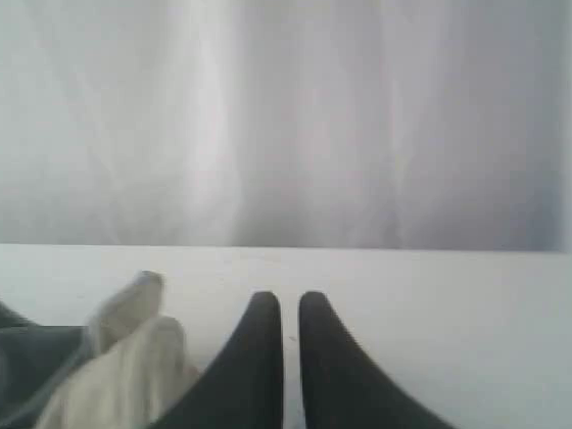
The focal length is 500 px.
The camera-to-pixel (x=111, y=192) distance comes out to 0.875 m.
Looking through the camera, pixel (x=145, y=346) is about 0.321 m away.
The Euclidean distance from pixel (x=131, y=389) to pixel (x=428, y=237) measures 0.605 m.
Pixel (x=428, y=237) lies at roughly 0.812 m from the camera.
